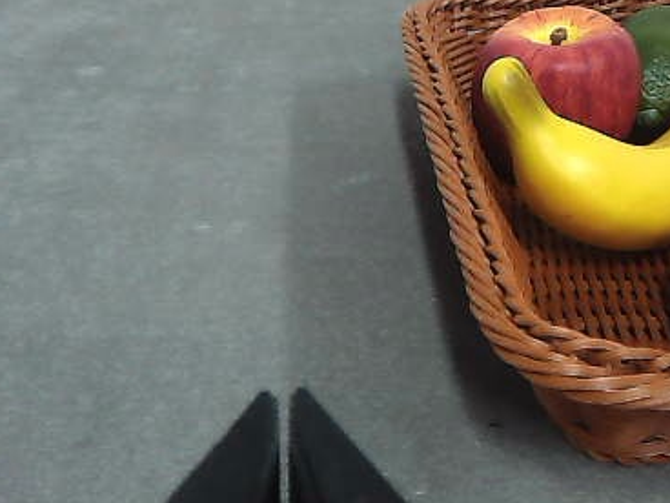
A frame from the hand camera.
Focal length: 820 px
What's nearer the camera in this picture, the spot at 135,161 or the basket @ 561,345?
the basket @ 561,345
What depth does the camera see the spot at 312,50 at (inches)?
~21.4 inches
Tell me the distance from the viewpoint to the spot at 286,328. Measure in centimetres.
~31.3 centimetres
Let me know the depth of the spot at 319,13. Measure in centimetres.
~60.2 centimetres
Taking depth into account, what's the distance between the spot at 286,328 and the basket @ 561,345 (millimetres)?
~124 millimetres
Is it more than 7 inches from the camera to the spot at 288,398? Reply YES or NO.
YES
